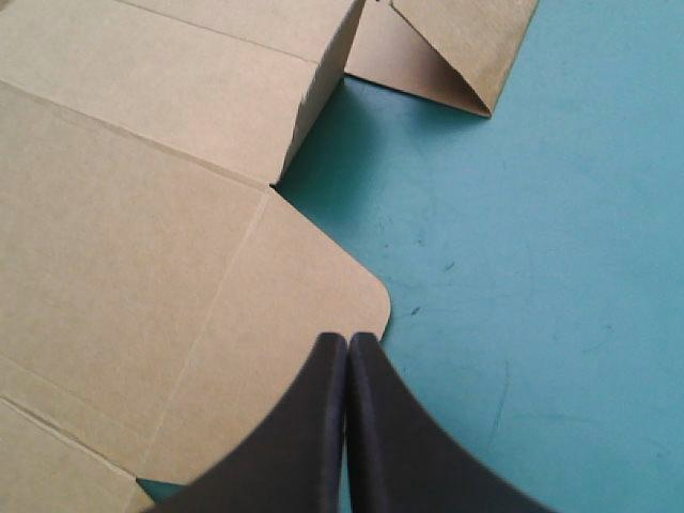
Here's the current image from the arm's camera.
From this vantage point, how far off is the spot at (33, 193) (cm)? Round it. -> 36
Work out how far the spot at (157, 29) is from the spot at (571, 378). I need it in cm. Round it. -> 36
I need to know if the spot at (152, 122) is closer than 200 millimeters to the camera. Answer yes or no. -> No
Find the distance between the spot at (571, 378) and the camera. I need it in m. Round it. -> 0.28
